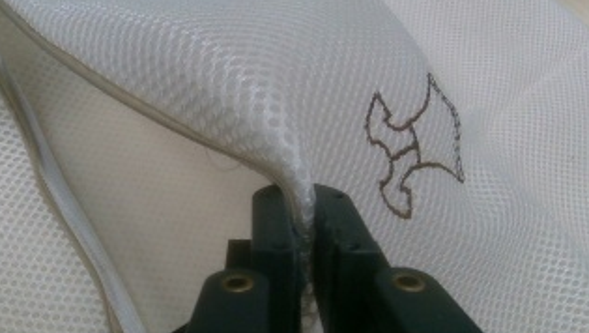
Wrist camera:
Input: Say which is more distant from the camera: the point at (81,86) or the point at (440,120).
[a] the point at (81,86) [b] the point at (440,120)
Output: b
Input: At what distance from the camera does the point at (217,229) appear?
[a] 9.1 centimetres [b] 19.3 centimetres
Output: b
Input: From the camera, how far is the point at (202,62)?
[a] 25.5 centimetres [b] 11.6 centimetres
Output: b
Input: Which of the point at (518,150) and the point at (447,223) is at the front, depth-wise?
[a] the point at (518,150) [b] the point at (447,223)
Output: b
